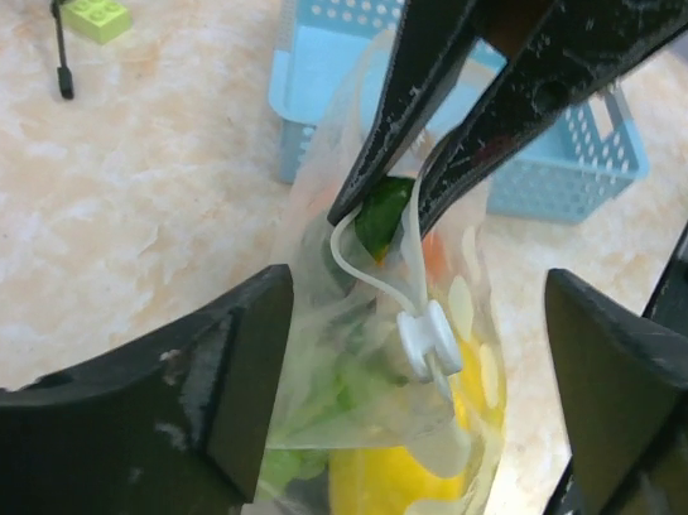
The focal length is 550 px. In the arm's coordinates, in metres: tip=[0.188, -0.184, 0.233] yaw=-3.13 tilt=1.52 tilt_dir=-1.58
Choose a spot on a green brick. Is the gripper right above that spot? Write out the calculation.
Green brick: at (95, 15)
Going straight down, the gripper lands at: (318, 465)
Gap right in the picture: about -0.219 m
Gap up in the picture: about 0.319 m
Picture right, in the arm's axes = (cos(yaw), sin(yaw)) = (cos(-3.13), sin(-3.13)) = (-1.000, -0.012)
Picture up, in the arm's axes = (-sin(yaw), cos(yaw)) = (0.012, -1.000)
Move = gap right * picture right + gap up * picture up = -0.219 * (-1.000, -0.012) + 0.319 * (0.012, -1.000) = (0.223, -0.316) m
Goal = tip + move = (0.188, -0.184) + (0.223, -0.316) = (0.411, -0.500) m
Distance to move = sqrt(0.223^2 + (-0.316)^2) = 0.387 m
Lined up (within 0.02 m)? 0.387 >= 0.02, so no
